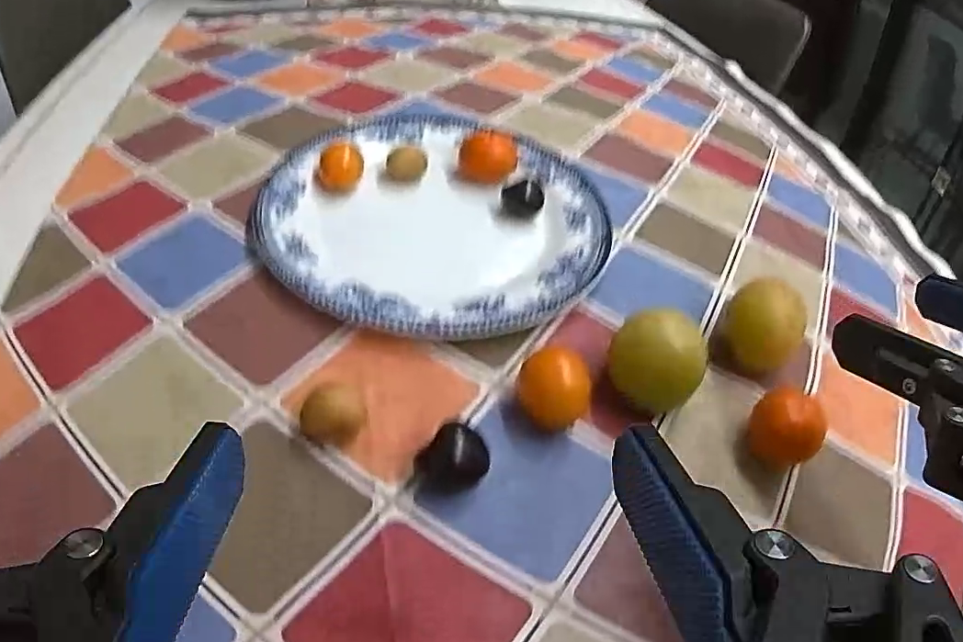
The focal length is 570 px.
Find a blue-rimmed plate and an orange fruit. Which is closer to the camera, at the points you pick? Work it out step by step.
Blue-rimmed plate: at (432, 260), depth ≈ 31.9 cm
Orange fruit: at (554, 385), depth ≈ 23.1 cm
Compare the depths: 23.1 < 31.9
Closer: orange fruit
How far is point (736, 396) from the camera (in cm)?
26.1
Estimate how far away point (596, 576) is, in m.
0.192
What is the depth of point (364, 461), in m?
0.227
